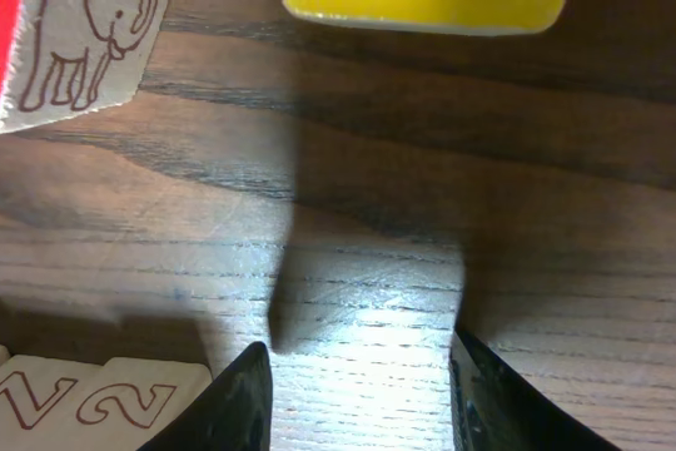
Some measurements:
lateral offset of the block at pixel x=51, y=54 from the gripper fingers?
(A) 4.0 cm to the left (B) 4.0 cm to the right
(A) 4.0 cm to the left
